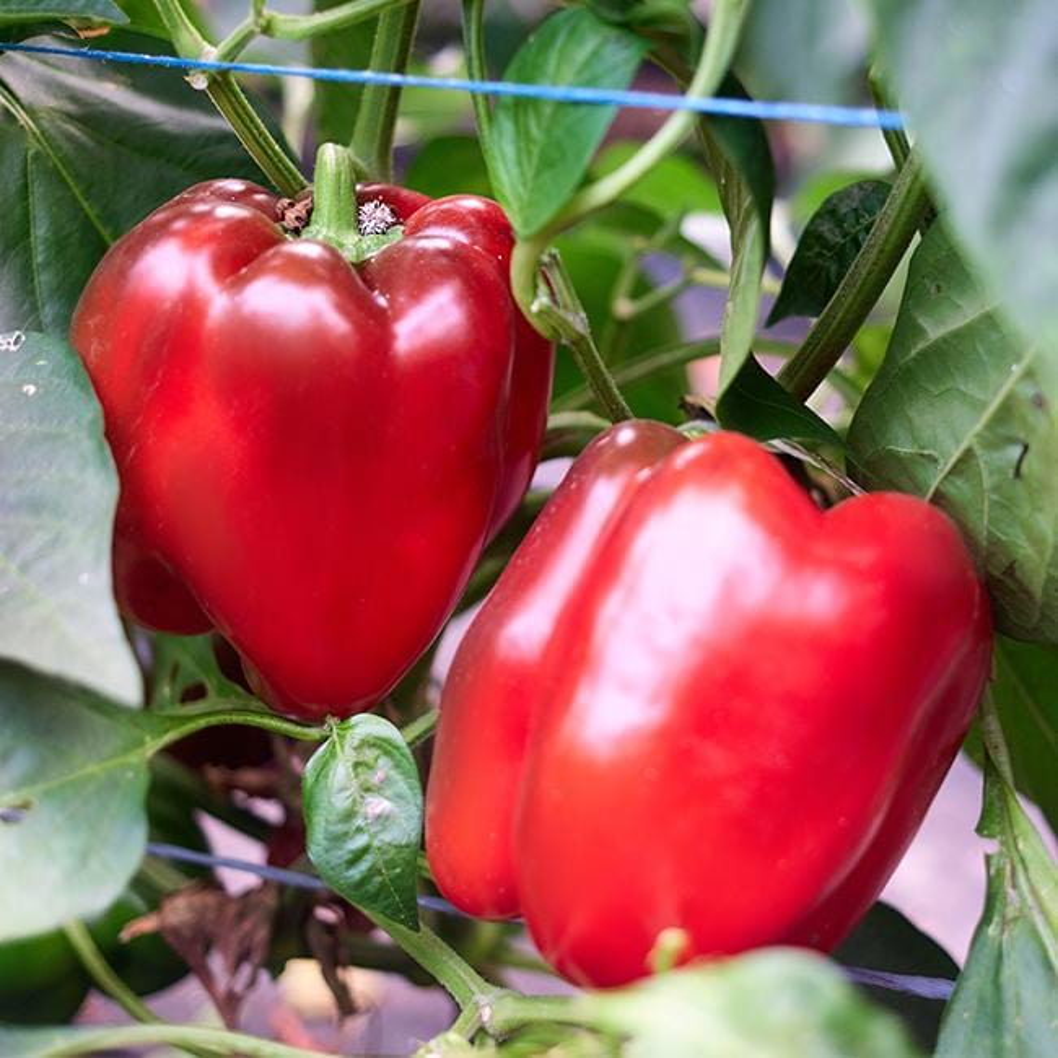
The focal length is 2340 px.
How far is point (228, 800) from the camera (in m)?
0.592
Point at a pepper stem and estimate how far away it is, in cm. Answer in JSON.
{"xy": [342, 209], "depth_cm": 43.0}
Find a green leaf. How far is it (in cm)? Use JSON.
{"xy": [555, 127], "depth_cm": 37.3}
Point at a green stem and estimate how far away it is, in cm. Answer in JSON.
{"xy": [860, 285], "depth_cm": 42.5}
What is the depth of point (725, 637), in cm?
37.2
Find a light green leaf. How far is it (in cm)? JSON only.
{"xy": [1011, 944], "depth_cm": 40.7}
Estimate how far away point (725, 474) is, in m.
0.379
